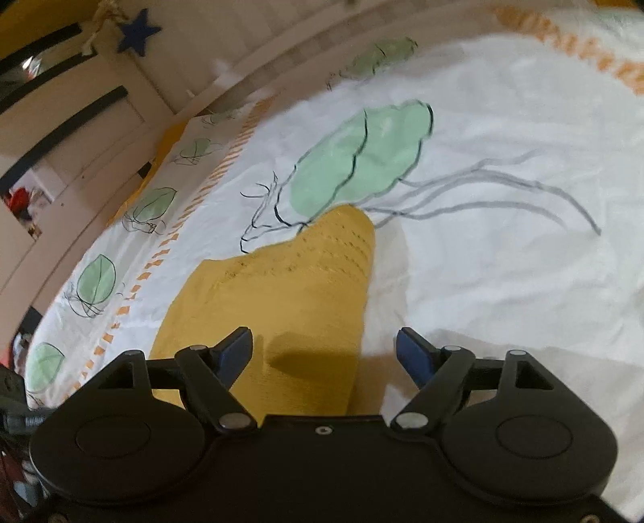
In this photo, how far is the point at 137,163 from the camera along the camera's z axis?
1.008 m

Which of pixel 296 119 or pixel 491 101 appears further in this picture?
pixel 296 119

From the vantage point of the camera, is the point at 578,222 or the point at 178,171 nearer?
the point at 578,222

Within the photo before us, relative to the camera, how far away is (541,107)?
20.9 cm

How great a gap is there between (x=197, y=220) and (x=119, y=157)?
0.787 metres

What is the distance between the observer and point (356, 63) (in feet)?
2.362

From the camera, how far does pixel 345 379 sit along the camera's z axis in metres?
0.126

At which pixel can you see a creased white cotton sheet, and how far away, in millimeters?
[502,281], 141 millimeters

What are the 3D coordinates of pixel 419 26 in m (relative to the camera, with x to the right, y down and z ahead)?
(0.290, -0.733, 0.675)

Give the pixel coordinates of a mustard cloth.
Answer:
(290, 290)

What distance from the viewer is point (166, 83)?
3.443 ft

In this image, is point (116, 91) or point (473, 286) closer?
point (473, 286)

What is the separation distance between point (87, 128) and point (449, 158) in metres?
1.281

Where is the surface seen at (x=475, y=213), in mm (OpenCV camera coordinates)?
(100, -34, 180)

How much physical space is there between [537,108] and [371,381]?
0.965 feet

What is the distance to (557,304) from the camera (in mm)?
113

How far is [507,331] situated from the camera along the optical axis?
123 millimetres

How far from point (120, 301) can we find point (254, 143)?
19.19 inches

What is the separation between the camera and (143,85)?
3.344 feet
